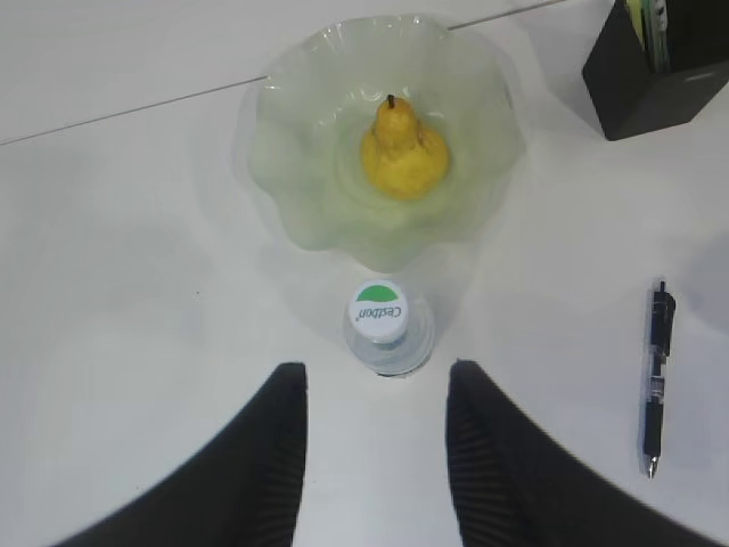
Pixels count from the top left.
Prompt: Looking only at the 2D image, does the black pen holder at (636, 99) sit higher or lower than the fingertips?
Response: higher

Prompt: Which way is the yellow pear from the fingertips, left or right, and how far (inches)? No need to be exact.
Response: right by 1

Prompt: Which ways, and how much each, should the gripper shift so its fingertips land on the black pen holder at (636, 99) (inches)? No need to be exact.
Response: right by 8 / up by 1 / forward by 13

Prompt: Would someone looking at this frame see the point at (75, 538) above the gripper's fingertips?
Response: no

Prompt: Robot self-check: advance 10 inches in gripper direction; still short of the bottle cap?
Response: no

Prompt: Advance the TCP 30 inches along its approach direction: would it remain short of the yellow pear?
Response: no

